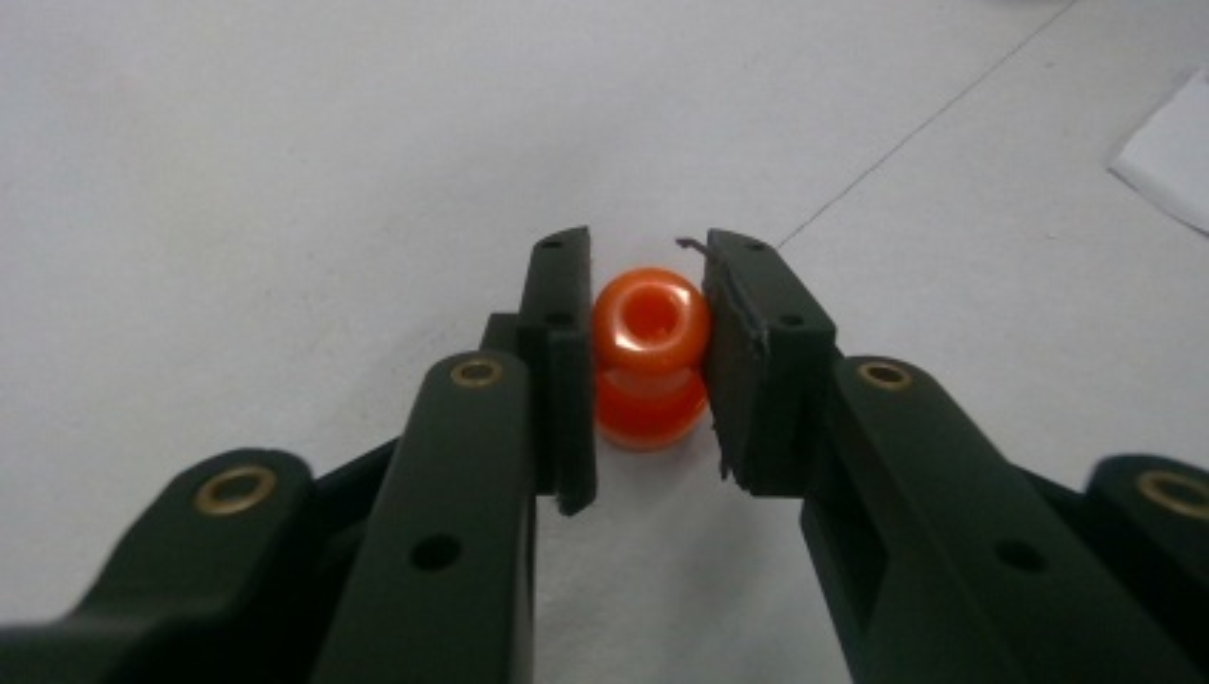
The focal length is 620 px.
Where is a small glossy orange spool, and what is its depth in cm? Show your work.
Position in the image: (651, 312)
Opposite edges: (651, 269), (651, 448)
Size in pixels = 448 - 269 = 179 px
Physical size: about 3.2 cm
Depth = focal length * physical size / size in pixels = 620 * 3.2 / 179 = 11.1 cm
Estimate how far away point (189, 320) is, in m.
0.136
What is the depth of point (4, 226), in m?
0.149
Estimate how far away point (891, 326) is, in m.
0.126
